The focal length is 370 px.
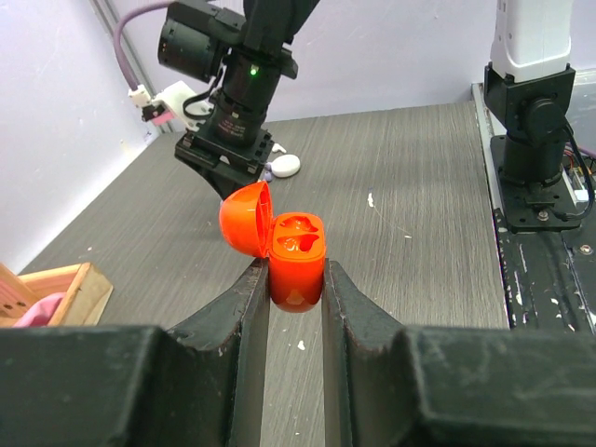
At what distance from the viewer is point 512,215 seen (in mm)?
417

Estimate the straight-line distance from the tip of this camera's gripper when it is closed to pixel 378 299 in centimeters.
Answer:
26.0

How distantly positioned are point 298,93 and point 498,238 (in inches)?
21.01

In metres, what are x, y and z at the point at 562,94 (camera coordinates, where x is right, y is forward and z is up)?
(0.266, 0.364, 0.131)

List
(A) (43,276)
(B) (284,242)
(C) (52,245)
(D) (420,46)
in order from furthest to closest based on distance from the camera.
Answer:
(D) (420,46), (C) (52,245), (A) (43,276), (B) (284,242)

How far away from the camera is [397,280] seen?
1.310 feet

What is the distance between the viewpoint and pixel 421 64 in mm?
695

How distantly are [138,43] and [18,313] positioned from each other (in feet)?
2.037

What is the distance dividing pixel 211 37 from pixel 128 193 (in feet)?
1.494

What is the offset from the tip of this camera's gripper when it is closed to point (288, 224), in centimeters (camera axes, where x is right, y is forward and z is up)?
(-0.2, 0.3, 1.7)

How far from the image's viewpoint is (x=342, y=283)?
0.373 ft

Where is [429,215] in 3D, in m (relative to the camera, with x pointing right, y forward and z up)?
(0.167, 0.462, 0.012)

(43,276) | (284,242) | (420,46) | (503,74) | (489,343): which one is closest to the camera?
(489,343)

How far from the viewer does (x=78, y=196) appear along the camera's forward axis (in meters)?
0.724

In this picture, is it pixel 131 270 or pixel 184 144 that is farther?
pixel 131 270

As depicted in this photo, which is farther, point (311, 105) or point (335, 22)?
point (311, 105)

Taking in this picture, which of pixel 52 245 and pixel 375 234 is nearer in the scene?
pixel 375 234

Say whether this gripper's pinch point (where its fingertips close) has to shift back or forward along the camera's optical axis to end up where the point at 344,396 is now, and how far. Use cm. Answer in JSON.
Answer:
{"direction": "back", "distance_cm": 7.9}

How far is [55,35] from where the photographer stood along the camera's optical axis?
685 mm

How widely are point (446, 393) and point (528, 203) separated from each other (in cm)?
46.4

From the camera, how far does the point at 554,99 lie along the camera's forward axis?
1.200 feet

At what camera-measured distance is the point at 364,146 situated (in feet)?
2.052

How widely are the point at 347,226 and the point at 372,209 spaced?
0.043 m

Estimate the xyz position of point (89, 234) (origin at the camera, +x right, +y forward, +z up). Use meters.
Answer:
(-0.361, 0.628, -0.016)

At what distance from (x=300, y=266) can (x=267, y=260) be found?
16mm

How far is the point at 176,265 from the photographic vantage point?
1.665ft

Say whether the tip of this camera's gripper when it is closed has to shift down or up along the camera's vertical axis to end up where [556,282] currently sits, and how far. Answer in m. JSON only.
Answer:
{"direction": "down", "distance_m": 0.039}
